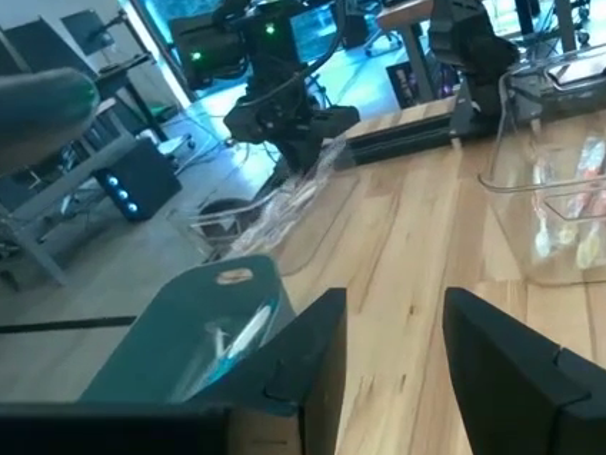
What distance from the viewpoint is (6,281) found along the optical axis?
4.13m

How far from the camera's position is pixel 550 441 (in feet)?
0.19

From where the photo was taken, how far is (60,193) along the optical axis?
3.79m

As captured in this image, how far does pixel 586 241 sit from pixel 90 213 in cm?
470.8

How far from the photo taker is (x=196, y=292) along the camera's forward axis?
52.0 centimetres

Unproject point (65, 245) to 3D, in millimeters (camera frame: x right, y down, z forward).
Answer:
(-1980, 148, 4146)

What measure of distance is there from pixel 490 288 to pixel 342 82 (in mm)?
3976

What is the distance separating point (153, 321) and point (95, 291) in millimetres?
2861

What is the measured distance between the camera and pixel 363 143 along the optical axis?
2.500 ft

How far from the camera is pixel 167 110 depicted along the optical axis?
188.77 inches

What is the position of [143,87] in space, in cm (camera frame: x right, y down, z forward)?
(-151.9, -134.6, 464.9)

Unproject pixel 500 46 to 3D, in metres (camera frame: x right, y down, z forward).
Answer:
(0.250, -0.230, 0.556)

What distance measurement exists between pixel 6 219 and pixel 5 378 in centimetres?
142.4

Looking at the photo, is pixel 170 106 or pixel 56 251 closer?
pixel 56 251

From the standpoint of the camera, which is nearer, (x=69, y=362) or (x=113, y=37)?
(x=69, y=362)

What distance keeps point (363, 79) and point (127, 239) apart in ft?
7.58

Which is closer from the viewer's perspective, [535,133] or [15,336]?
[535,133]

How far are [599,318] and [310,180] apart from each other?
45.2 centimetres

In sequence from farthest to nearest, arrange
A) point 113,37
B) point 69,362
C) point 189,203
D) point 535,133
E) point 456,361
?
1. point 113,37
2. point 189,203
3. point 69,362
4. point 535,133
5. point 456,361

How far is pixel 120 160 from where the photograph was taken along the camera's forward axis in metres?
3.62

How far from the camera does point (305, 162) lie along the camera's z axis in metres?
0.59

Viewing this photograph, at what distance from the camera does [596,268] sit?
0.34 m

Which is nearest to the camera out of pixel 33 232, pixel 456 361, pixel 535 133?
pixel 456 361
